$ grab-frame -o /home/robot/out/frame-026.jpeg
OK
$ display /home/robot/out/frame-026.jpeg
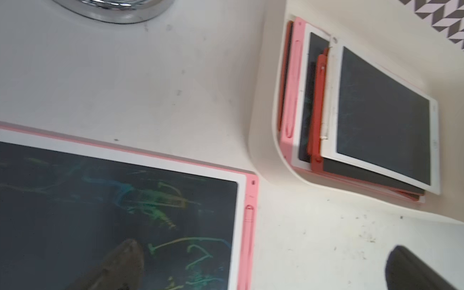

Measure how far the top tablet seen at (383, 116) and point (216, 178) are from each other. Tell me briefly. Looks like 10.8 in.
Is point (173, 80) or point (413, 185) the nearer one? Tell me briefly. Going with point (173, 80).
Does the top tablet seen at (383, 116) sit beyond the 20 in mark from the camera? no
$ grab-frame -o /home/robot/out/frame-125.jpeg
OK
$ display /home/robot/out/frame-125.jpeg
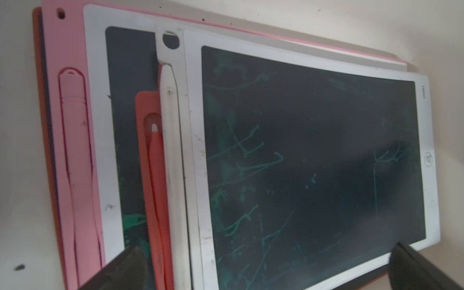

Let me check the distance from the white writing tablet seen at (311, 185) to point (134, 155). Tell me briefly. My estimate is 4.7 in.
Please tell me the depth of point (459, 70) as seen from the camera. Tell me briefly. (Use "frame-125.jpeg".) 8.7 in from the camera.
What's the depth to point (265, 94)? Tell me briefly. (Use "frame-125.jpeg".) Around 6.0 in.
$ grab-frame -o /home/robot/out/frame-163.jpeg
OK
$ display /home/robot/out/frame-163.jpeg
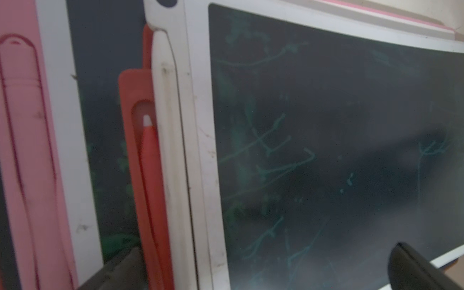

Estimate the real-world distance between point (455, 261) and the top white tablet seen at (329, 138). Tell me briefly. Estimated: 6.8 in.
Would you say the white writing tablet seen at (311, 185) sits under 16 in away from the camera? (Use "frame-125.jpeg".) yes
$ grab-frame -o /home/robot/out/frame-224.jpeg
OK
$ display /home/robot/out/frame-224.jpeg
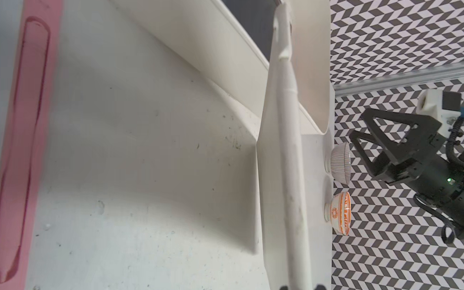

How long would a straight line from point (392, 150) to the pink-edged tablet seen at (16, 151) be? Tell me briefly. Just about 16.1 in.
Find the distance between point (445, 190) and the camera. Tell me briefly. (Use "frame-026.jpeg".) 15.3 in.
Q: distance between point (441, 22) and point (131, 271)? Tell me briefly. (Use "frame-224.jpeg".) The distance is about 31.3 in.
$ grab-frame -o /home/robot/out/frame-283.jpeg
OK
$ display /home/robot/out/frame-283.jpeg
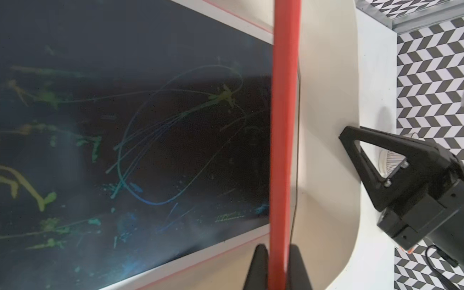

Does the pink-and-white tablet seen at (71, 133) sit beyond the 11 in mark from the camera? no
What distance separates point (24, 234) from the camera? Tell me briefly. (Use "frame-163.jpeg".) Close to 3.2 in.
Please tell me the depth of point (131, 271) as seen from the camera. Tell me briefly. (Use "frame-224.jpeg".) 6.9 in from the camera.
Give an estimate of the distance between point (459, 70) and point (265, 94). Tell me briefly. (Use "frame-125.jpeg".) ~8.2 in
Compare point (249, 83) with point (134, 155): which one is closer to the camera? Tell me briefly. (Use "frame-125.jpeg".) Point (134, 155), I think.
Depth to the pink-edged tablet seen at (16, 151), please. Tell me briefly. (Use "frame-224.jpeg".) It's about 4.7 in away.
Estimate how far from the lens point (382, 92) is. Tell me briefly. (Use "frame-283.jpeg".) 21.0 in or so.
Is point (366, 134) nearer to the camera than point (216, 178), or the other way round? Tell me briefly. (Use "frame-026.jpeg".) The nearer one is point (216, 178).
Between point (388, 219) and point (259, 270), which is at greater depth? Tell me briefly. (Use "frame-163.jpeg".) Point (388, 219), by depth.
